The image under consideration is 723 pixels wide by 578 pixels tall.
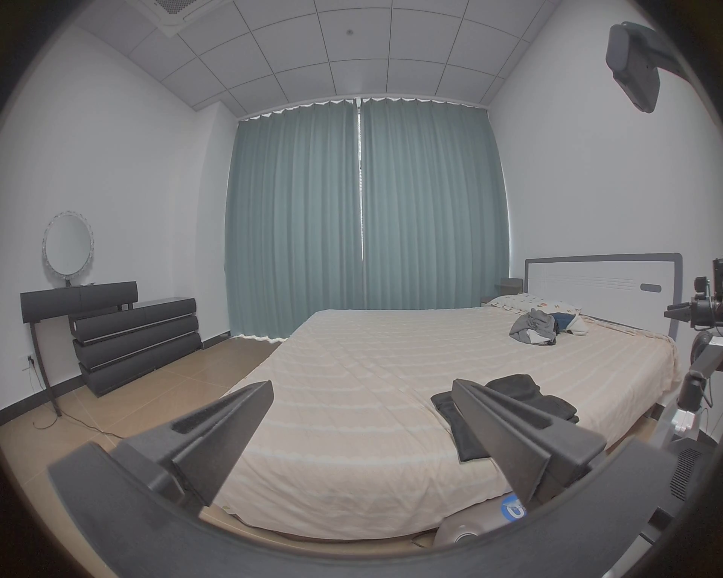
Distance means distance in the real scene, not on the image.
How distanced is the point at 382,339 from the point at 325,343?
0.269 m

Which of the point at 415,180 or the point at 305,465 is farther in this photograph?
the point at 415,180

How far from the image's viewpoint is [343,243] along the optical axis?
1.970 meters

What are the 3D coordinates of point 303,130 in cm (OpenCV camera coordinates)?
(-68.0, -189.3, 187.8)

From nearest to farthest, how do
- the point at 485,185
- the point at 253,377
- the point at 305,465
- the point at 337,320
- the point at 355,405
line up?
the point at 305,465
the point at 355,405
the point at 253,377
the point at 337,320
the point at 485,185

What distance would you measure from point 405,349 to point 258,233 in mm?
2025

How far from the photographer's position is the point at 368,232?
1948 millimetres

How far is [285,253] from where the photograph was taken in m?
2.009

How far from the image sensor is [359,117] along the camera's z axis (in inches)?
71.67

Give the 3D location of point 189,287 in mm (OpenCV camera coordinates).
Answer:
(-1773, -19, 1623)

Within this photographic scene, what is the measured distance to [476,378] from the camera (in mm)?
510

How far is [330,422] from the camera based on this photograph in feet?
1.223

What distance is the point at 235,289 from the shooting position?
2.071m

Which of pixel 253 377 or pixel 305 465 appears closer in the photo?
pixel 305 465

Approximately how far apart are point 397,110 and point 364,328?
2.503 m

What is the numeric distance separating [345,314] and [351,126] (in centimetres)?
208.9

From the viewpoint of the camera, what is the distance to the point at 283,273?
2030 mm

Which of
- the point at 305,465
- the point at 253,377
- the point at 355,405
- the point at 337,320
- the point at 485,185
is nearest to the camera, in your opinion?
the point at 305,465

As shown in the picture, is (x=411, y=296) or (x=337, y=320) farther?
(x=411, y=296)

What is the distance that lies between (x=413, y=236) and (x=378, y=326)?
1157 mm

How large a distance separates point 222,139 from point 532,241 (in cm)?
364.0

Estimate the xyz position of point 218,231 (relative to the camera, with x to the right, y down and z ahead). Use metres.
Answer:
(-1.651, -0.669, 1.911)

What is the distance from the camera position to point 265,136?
1906 mm
